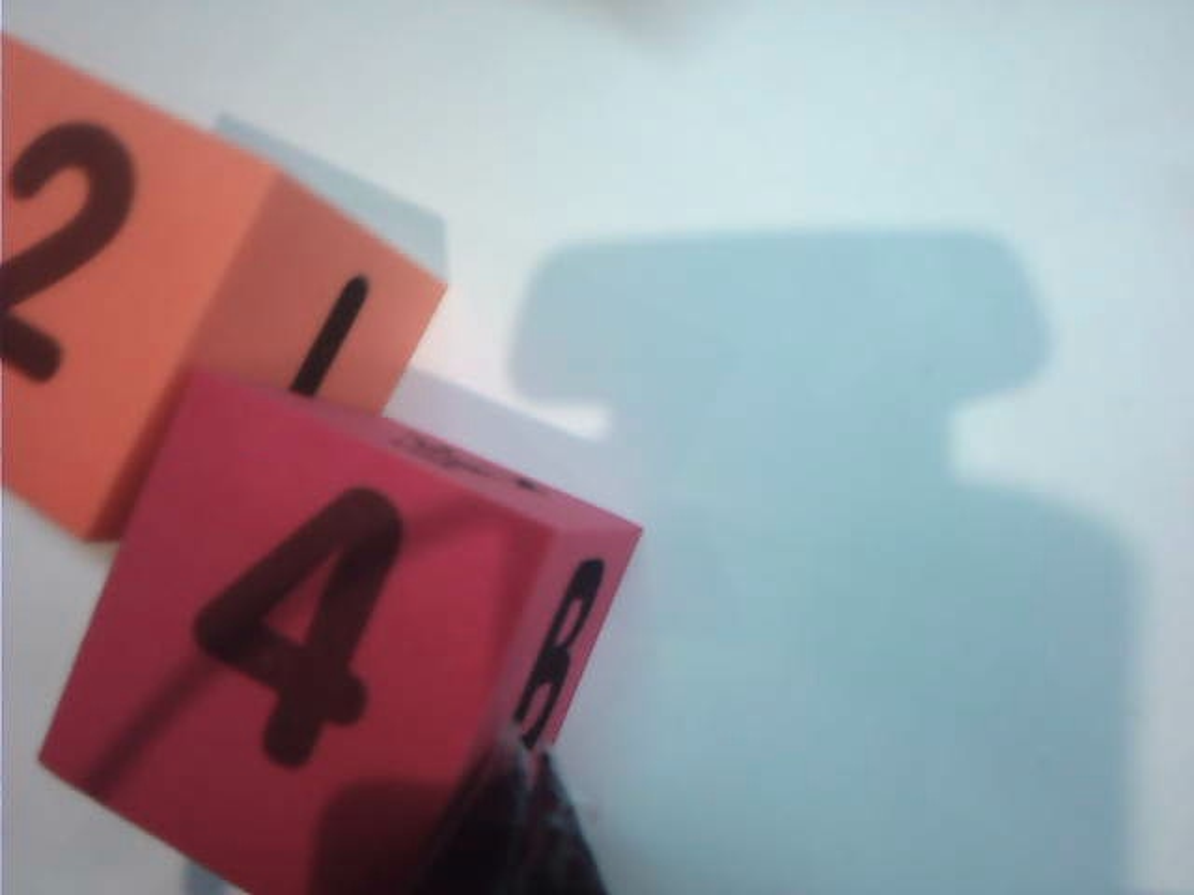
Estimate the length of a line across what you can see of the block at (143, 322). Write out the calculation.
Physical size ≈ 4.9 cm
Opposite edges: (48, 513), (231, 148)
Apparent size = √((231 − 48)² + (513 − 148)²) = 408 px
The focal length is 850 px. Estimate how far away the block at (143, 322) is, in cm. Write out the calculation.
Depth = focal length × physical size / apparent size = 850 × 4.9 / 408 = 10.2 cm
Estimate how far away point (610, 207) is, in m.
0.144
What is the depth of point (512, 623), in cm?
8.9
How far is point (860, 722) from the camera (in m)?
0.129
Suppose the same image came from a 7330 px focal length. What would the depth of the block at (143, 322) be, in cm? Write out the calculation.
Depth = focal length × physical size / apparent size = 7330 × 4.9 / 408 = 88.0 cm
